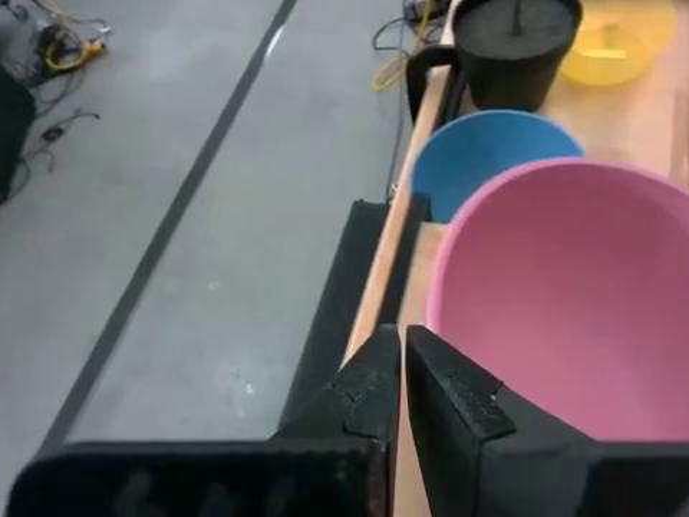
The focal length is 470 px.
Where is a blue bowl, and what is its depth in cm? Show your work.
Pixel: (497, 138)
Edges: (414, 189), (550, 121)
Apparent size = √((550 − 414)² + (189 − 121)²) = 152 px
Actual size ≈ 13.2 cm
Depth = focal length × actual size / apparent size = 470 × 13.2 / 152 = 40.8 cm
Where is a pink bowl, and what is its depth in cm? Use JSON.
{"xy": [622, 303], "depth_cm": 19.4}
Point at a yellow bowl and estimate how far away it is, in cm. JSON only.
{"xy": [625, 35], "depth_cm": 50.4}
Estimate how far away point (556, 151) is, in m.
0.41
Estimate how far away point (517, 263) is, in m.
0.18
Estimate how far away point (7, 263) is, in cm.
178.2
